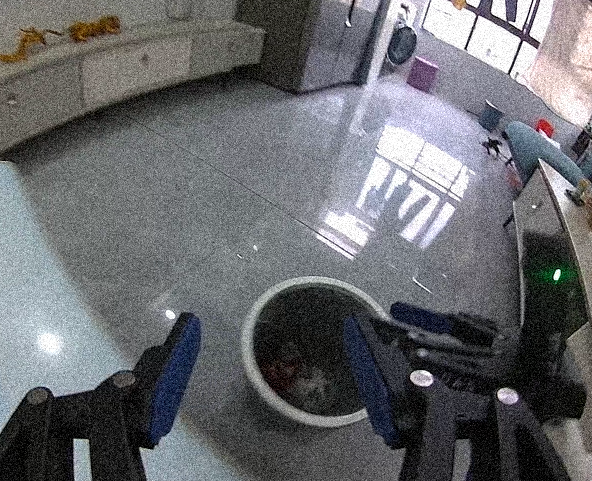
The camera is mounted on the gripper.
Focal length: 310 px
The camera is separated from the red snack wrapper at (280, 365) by 22 inches.
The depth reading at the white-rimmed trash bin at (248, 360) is 15 inches.
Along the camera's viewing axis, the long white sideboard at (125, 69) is 41 inches out.
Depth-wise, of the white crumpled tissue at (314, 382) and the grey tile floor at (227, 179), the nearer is the white crumpled tissue.
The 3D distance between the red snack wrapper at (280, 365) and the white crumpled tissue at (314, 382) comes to 3 inches.
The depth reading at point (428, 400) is 3 inches.
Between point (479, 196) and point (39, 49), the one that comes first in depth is point (39, 49).
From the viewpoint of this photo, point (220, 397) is 23 inches away.
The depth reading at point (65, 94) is 34 inches.
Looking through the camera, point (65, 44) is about 33 inches away.
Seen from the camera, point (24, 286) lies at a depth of 7 inches.
